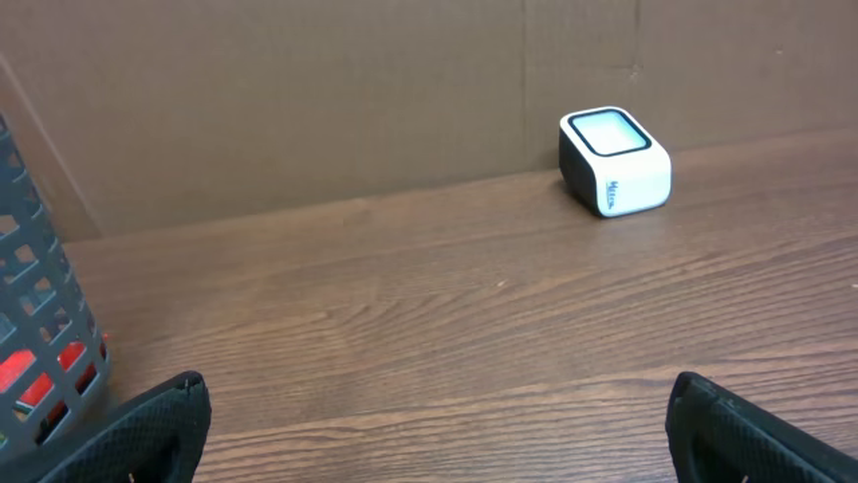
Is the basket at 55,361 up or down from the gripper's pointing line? down
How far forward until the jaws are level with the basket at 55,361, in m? roughly 0.132 m
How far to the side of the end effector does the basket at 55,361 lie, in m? left 0.227 m
